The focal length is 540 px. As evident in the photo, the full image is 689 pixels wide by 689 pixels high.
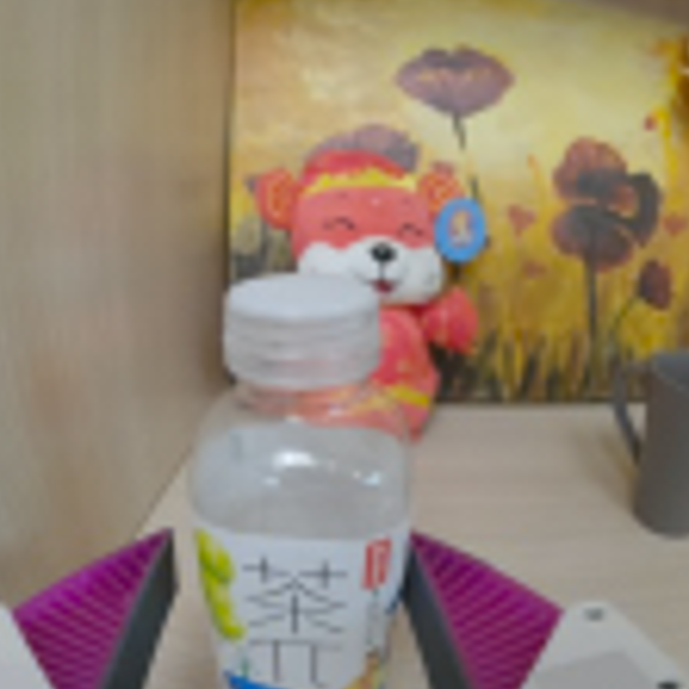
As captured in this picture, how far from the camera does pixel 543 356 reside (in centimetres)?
47.3

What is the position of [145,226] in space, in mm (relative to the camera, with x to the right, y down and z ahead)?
(-120, -72, 311)

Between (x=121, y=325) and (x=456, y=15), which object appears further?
(x=456, y=15)

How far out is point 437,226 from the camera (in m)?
0.416

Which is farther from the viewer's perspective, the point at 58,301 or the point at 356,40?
the point at 356,40

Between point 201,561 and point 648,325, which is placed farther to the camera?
point 648,325

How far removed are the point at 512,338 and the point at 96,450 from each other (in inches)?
14.04

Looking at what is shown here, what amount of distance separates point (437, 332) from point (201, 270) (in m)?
0.193

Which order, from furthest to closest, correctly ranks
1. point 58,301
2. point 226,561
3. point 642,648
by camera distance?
1. point 58,301
2. point 226,561
3. point 642,648

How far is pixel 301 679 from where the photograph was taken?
5.89 inches

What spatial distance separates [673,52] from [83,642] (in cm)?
64.4

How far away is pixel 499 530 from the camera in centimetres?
32.1

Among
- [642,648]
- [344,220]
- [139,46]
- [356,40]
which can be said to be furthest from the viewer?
[356,40]

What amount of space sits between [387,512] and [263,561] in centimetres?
3.5

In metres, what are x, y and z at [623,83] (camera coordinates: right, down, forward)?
(0.285, -0.251, 0.438)

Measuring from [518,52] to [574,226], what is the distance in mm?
172

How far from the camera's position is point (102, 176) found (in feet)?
0.825

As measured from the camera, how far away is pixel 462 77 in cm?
44.9

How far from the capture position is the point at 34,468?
203 millimetres

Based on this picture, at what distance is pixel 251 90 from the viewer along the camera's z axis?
463 millimetres

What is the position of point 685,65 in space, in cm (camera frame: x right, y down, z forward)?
(37.5, -28.7, 42.8)

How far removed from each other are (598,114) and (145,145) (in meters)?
0.406

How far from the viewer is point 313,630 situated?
0.462 feet
